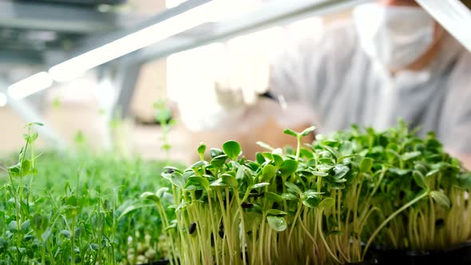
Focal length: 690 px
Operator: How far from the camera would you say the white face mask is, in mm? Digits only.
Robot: 1186
